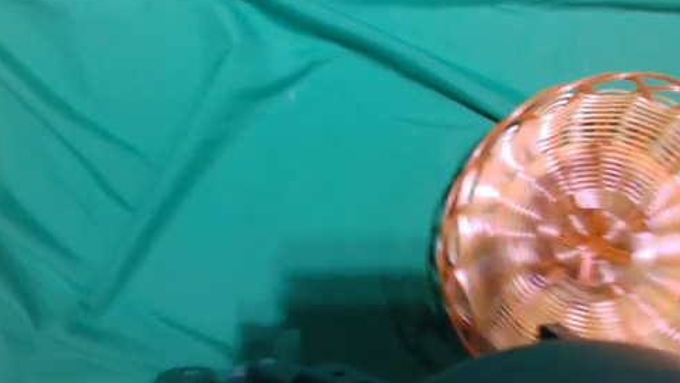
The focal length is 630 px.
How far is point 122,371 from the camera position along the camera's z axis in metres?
0.417

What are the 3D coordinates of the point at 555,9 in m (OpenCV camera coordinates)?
(0.142, -0.120, 0.427)

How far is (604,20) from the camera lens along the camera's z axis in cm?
42.9

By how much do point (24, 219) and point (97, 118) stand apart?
0.267 ft

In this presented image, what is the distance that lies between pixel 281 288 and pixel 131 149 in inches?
5.32

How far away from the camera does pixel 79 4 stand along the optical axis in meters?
0.405

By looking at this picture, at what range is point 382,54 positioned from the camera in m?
0.420

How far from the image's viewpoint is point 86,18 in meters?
0.406

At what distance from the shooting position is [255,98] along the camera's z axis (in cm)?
41.5

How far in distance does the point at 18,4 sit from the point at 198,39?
11.8 cm

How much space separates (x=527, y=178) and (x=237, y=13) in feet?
0.714

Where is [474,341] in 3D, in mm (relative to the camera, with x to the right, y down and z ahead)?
(86, 96, 413)

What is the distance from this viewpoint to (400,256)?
16.91 inches

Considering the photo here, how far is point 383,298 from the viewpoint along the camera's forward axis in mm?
431

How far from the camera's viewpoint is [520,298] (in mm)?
423

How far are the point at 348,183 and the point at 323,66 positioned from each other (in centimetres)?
7.9

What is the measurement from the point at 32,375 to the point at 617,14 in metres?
0.453

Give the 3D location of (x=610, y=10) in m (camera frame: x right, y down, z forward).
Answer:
(0.178, -0.119, 0.429)
